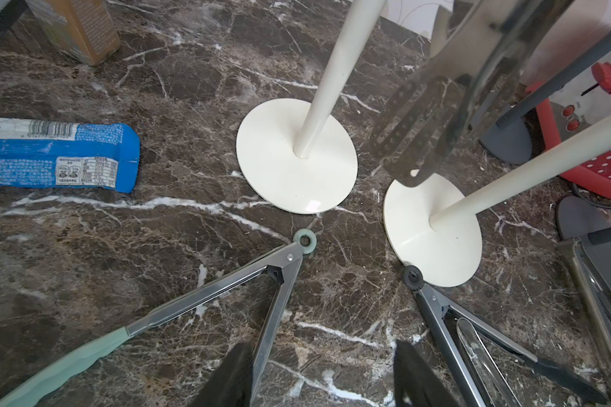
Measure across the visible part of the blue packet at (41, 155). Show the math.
Physical size ≈ 5.2 cm
Endpoints: (41, 187), (43, 121)
Apparent size = √((43 - 41)² + (187 - 121)²) = 66 px
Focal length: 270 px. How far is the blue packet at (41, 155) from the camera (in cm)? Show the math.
Depth = focal length · physical size / apparent size = 270 · 5.2 / 66 = 21.3 cm
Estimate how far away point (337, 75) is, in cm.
20.3
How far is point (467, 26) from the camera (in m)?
0.109
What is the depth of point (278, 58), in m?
0.345
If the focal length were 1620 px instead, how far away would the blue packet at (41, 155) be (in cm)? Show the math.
Depth = focal length · physical size / apparent size = 1620 · 5.2 / 66 = 127.6 cm
